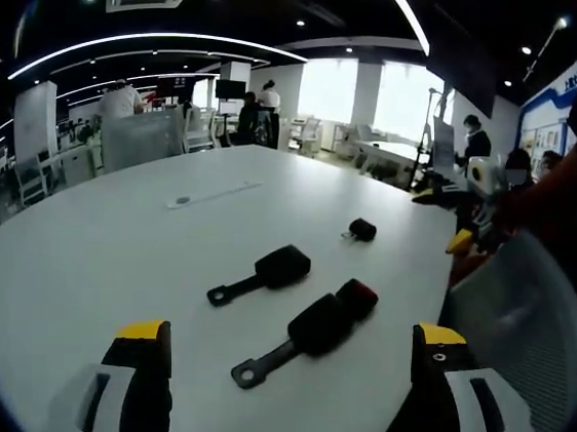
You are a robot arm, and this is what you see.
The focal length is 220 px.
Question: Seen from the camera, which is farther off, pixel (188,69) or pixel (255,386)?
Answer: Looks like pixel (188,69).

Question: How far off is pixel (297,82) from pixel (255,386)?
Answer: Roughly 5.65 m in a straight line.

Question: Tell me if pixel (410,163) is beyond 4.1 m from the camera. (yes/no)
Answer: no

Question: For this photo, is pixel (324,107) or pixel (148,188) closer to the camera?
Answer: Looks like pixel (148,188).

